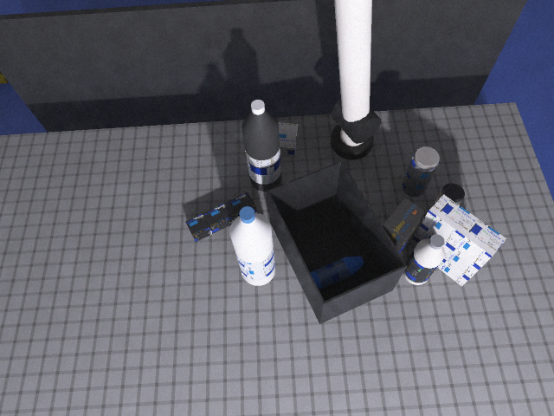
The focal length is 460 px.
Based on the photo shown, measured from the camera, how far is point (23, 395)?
1.044m

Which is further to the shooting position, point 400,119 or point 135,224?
point 400,119

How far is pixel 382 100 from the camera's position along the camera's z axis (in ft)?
5.439

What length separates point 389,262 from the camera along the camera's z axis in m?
1.055

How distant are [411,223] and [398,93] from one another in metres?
0.758

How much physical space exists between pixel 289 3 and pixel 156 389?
3.484ft

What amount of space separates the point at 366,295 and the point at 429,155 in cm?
38.1

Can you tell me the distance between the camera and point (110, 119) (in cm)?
167.4

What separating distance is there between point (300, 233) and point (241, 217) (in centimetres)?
34.7

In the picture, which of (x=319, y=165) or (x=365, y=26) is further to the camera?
(x=319, y=165)

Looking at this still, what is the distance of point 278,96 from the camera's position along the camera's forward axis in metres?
1.614

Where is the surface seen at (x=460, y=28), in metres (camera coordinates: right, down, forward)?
(0.557, -0.546, 1.388)

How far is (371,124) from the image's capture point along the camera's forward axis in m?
1.205

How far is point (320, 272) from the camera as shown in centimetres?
110.5

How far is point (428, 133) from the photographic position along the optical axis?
4.417 ft

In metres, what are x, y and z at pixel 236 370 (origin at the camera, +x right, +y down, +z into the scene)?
(-0.093, 0.374, 1.053)

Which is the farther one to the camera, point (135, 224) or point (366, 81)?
point (135, 224)
